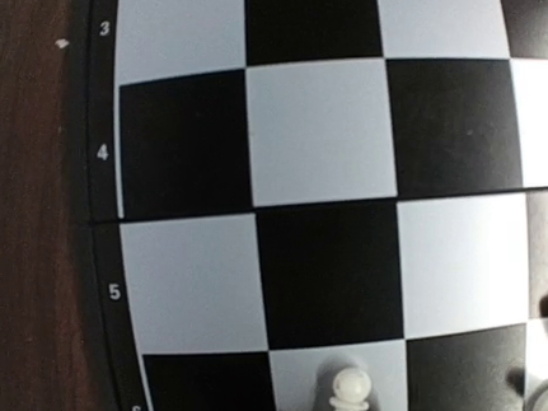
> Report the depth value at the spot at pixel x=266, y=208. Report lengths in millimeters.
94 millimeters
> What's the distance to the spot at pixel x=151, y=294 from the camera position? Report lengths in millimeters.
97 millimeters
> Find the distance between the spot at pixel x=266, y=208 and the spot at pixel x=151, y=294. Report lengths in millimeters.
34 millimeters
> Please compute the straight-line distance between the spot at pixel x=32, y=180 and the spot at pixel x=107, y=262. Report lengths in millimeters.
44 millimeters
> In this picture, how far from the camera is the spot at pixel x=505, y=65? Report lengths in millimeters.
88 millimeters
